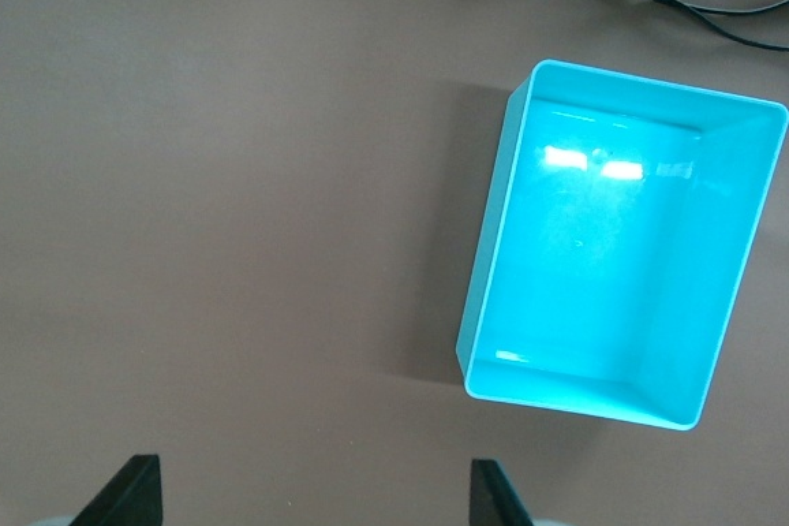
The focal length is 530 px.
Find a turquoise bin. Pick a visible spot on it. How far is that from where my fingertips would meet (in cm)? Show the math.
Where the fingertips would meet: pixel (320, 470), depth ~ 16.4 cm
Turquoise bin: pixel (629, 187), depth ~ 58.4 cm
Forward = object depth - fingertip depth = 58.4 - 16.4 = 42.0 cm
Right of the fingertips ~ 31.6 cm
Down from the fingertips ~ -16.0 cm
Total distance = sqrt(forward**2 + right**2 + down**2) = sqrt(42.0**2 + 31.6**2 + (-16.0)**2) = 54.9 cm
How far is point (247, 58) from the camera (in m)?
0.56
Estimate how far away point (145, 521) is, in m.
0.14
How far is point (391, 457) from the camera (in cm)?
63.5
